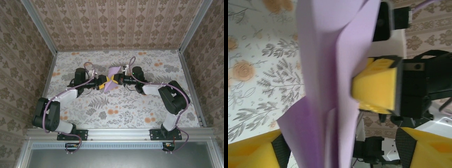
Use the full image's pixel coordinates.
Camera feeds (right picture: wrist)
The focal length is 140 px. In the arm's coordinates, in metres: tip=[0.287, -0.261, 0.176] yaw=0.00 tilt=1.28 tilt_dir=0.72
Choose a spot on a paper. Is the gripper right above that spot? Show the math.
Paper: at (320, 69)
Going straight down, the gripper lands at: (343, 134)
Error right in the picture ~ -0.025 m
Error up in the picture ~ 0.039 m
Picture right, in the arm's axes = (cos(yaw), sin(yaw)) = (cos(0.00), sin(0.00)) = (1.000, 0.000)
Picture up, in the arm's axes = (-sin(yaw), cos(yaw)) = (0.000, 1.000)
Move = error right * picture right + error up * picture up = -0.025 * (1.000, 0.000) + 0.039 * (0.000, 1.000) = (-0.025, 0.039) m
Goal = tip + move = (0.287, -0.261) + (-0.025, 0.039) = (0.262, -0.222) m
Length of the move = sqrt((-0.025)**2 + 0.039**2) = 0.046 m
Lined up (within 0.02 m)? 0.046 >= 0.02, so no
